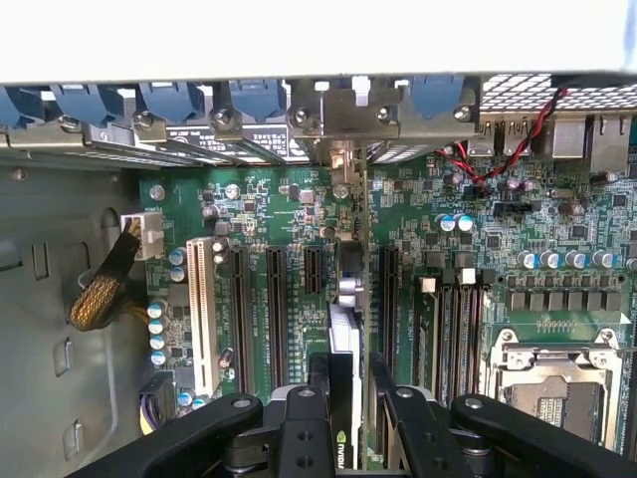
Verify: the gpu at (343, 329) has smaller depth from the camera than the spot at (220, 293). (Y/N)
Y.

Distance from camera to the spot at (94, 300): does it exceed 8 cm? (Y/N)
Y.

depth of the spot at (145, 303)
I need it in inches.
That's 8.7 in.

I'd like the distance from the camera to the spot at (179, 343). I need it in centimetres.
Close to 22.2 cm.

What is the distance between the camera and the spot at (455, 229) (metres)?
The depth is 0.210 m.

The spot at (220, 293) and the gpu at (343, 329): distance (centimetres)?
approx 8.7 cm

